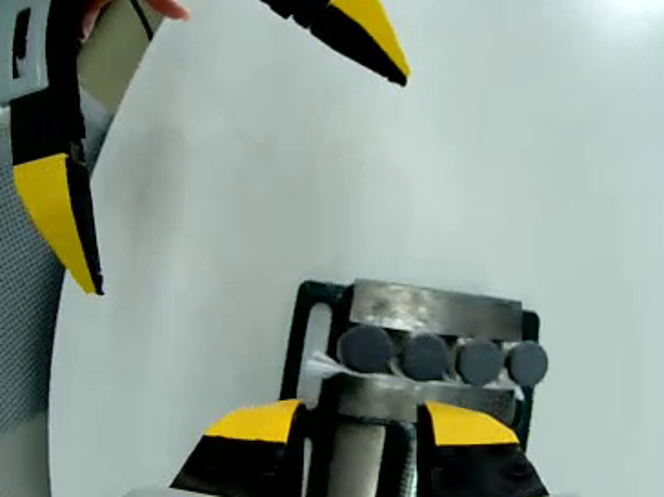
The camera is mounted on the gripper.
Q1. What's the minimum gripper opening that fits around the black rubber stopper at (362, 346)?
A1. 2 centimetres.

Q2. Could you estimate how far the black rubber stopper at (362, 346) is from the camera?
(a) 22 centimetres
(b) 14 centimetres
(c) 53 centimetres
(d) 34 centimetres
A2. (b)

